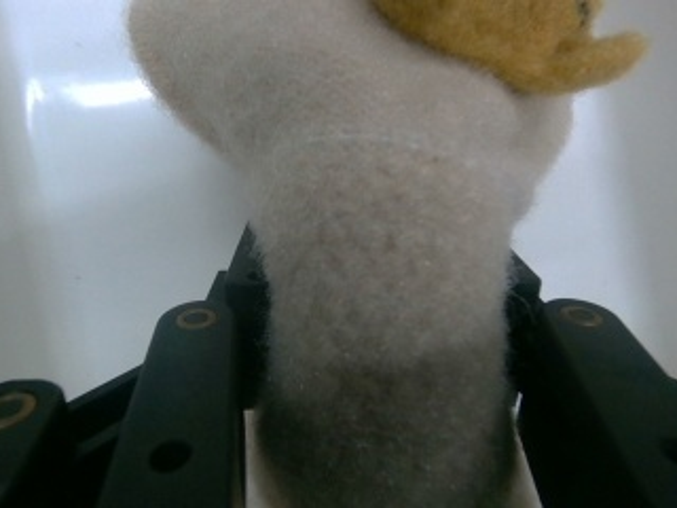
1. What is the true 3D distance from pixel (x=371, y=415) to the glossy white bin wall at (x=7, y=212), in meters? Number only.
0.172
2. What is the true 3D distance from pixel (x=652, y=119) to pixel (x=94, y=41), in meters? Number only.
0.230
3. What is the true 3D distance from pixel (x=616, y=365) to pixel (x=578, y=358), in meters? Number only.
0.005
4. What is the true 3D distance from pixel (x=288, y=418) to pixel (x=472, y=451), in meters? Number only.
0.029
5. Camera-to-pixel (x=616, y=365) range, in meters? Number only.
0.065
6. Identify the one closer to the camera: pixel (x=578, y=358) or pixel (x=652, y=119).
pixel (x=578, y=358)
